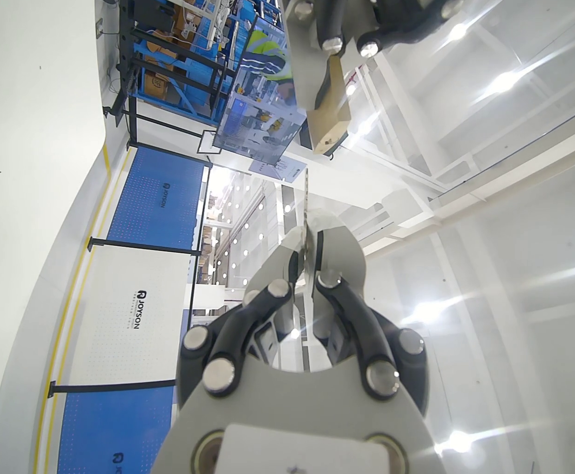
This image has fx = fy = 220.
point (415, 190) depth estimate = 3.77 m.
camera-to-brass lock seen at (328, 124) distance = 0.11 m.
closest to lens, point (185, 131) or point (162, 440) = Point (162, 440).
